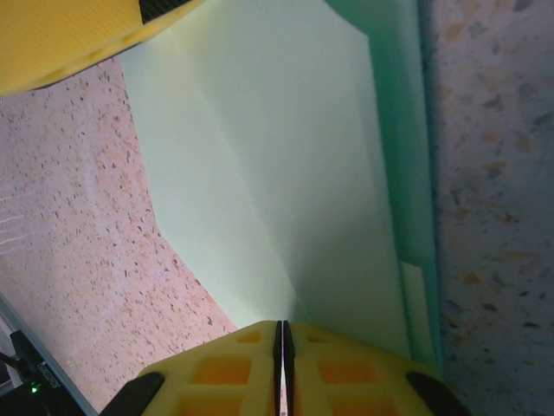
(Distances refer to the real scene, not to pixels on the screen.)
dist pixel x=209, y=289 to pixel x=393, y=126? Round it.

8 centimetres

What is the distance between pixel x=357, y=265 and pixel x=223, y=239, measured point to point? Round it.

4 centimetres

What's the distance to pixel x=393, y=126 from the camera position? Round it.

6 centimetres

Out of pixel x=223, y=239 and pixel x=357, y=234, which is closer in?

pixel x=357, y=234

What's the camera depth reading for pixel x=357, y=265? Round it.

8 centimetres

